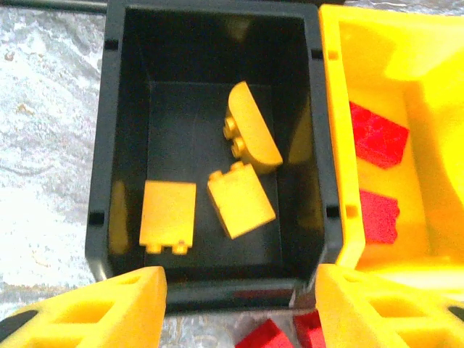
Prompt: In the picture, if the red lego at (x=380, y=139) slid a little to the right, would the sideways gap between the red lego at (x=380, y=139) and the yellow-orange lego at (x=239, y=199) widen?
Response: yes

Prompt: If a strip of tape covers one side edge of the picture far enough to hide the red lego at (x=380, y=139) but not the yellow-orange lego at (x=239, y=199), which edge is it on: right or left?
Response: right

